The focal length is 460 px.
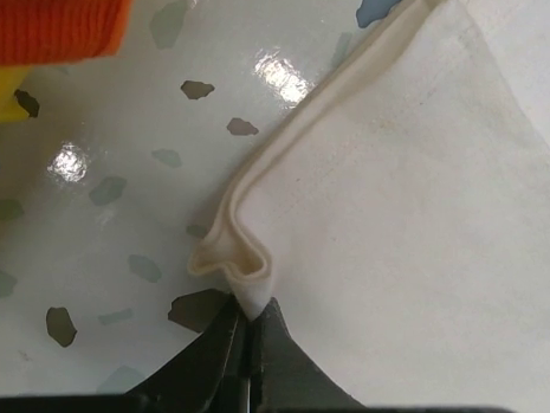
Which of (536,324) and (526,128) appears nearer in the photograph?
(526,128)

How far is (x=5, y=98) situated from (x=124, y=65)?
5.8 centimetres

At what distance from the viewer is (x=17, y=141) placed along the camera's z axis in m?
0.126

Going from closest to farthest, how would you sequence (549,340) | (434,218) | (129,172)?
(129,172), (434,218), (549,340)

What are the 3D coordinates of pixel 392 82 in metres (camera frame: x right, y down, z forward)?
(0.035, -0.037, 0.139)

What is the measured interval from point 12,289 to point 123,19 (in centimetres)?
10.7

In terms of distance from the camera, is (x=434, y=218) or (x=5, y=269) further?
(x=434, y=218)

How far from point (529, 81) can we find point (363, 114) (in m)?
0.057

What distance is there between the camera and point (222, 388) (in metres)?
0.077

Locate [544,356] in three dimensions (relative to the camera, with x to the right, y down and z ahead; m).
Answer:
(0.108, 0.060, 0.179)

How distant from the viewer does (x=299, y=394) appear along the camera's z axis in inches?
2.88

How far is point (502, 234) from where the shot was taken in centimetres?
16.1

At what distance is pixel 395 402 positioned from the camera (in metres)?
0.172

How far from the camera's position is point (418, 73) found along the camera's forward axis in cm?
14.0

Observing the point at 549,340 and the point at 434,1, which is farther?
the point at 549,340

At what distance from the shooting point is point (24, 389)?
143 millimetres

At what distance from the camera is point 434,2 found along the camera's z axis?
0.135 m

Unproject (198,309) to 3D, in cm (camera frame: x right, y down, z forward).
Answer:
(-2.5, 3.3, 14.8)

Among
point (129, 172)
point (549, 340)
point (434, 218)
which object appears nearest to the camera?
point (129, 172)

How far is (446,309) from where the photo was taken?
0.541 ft

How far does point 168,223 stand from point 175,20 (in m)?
0.057

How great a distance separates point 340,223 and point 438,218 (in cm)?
3.4

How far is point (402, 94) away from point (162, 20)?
7.2cm
